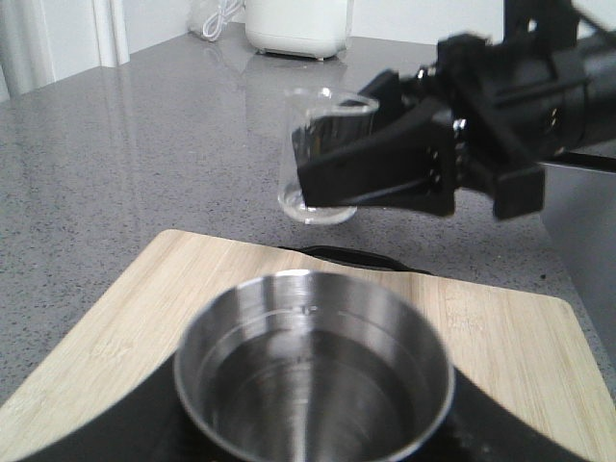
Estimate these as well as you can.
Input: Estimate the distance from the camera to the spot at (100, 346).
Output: 0.243 m
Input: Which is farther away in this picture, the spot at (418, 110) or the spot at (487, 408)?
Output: The spot at (418, 110)
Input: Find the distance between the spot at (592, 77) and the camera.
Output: 0.228 m
